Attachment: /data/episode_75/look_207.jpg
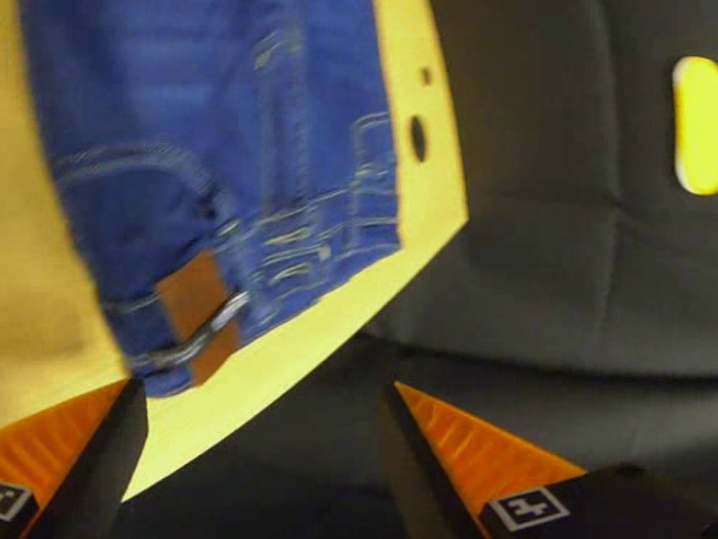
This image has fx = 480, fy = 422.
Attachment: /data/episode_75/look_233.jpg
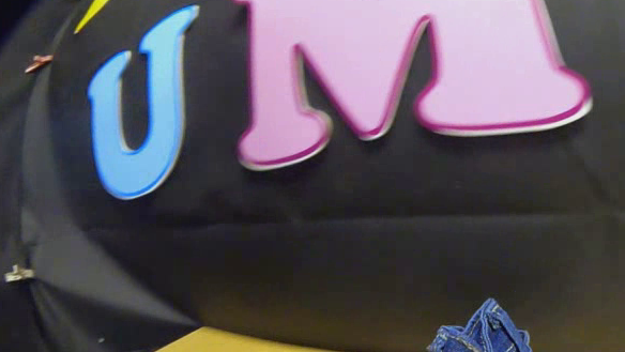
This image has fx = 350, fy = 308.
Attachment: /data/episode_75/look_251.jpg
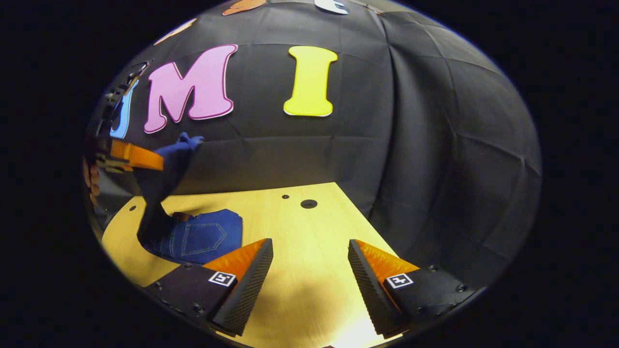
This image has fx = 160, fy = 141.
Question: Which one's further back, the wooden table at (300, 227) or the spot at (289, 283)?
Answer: The wooden table at (300, 227).

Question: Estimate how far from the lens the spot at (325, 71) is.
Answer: 15.6 in.

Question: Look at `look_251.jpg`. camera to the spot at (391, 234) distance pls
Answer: 25.9 in.

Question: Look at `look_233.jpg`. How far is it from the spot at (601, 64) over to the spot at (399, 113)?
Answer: 7.8 in.

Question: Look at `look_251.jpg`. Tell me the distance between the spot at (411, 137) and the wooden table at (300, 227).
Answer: 22.2 in.

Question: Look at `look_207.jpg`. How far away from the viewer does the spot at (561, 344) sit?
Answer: 25.7 in.

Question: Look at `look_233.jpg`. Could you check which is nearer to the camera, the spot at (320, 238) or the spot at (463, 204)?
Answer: The spot at (463, 204).

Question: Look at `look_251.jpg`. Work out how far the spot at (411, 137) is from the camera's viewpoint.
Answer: 20.1 in.

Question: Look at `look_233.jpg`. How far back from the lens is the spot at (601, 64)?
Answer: 8.3 in.

